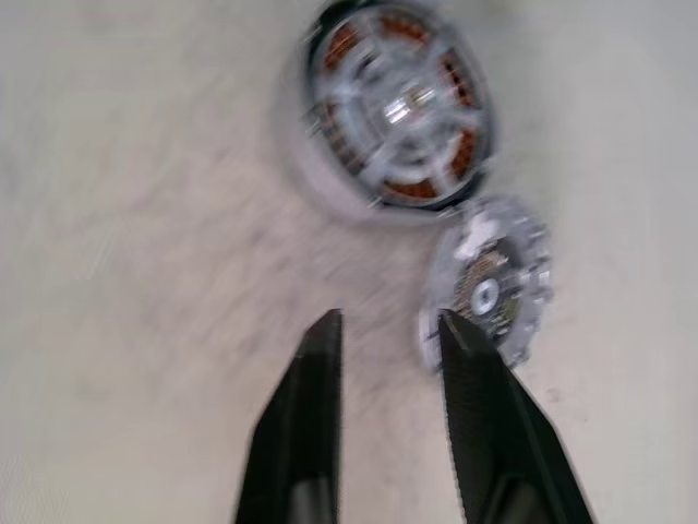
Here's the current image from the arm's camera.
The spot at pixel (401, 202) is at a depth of 15.0 cm.
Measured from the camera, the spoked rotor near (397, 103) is 15.1 cm away.
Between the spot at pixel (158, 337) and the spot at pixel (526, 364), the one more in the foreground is the spot at pixel (158, 337).
